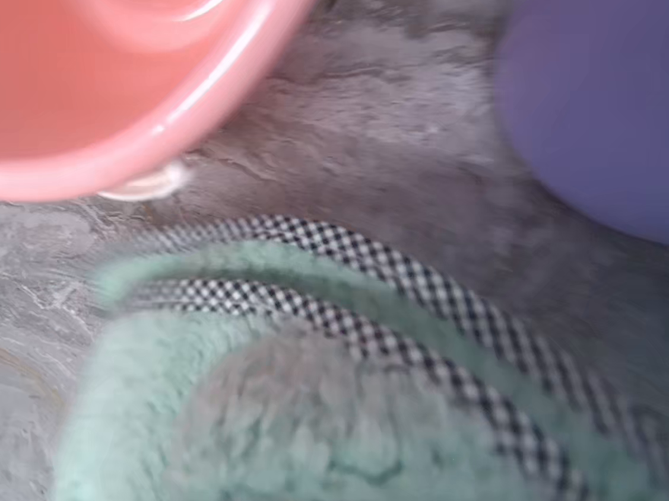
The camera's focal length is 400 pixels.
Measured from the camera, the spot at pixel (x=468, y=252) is 8.5 in away.
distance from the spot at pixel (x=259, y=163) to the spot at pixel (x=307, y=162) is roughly 1.0 in
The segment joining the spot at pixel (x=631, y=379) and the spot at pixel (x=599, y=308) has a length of 1.1 in.
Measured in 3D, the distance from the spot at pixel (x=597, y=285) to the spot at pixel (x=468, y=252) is 2.1 in.
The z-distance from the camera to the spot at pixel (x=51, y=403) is 8.3 in.
